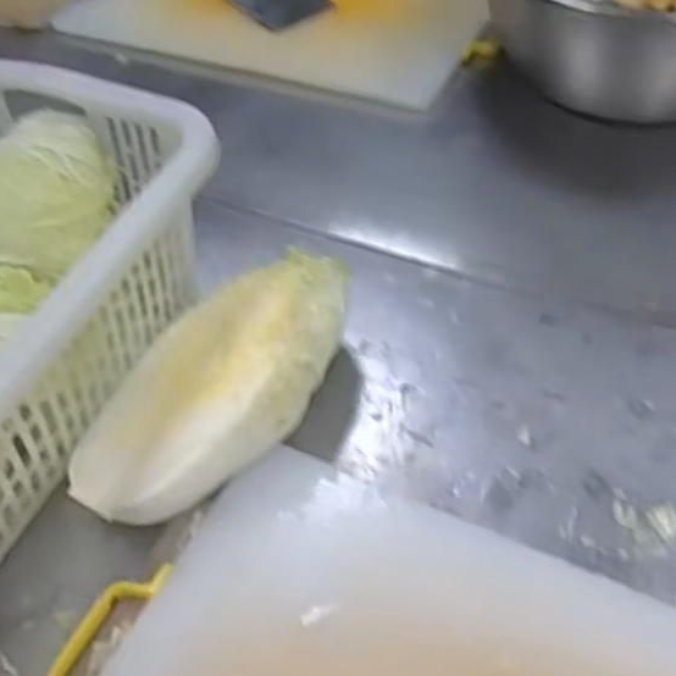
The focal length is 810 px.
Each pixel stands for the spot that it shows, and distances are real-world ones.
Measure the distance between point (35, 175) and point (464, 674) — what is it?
18.81 inches

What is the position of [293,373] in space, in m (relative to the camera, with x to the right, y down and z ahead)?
(-0.031, 0.025, 0.559)

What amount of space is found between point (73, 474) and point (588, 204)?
54.5 cm

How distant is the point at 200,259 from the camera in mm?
764

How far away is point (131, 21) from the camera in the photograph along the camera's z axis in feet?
3.37

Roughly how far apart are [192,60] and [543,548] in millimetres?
715

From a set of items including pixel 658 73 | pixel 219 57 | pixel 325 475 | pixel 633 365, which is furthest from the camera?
pixel 219 57

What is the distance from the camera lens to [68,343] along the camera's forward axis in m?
0.52

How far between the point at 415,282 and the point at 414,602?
11.32 inches

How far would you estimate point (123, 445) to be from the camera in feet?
1.87

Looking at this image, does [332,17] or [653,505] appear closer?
[653,505]

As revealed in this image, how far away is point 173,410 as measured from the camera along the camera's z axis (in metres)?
0.58

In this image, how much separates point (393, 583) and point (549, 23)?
60.4 cm

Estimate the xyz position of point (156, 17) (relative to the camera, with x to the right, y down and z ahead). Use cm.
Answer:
(-23.5, -41.5, 102.9)

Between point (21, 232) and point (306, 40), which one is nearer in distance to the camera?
point (21, 232)

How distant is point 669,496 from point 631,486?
25 mm

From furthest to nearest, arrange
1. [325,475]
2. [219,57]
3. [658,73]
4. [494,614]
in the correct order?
[219,57]
[658,73]
[325,475]
[494,614]

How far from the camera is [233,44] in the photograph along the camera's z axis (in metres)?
0.99

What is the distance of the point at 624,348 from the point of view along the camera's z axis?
64.9cm

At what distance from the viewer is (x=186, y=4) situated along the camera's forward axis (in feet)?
3.42

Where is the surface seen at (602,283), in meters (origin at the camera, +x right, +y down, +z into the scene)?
(0.239, -0.049, 0.733)

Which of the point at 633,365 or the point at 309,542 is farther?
the point at 633,365

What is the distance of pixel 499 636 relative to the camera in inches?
20.33
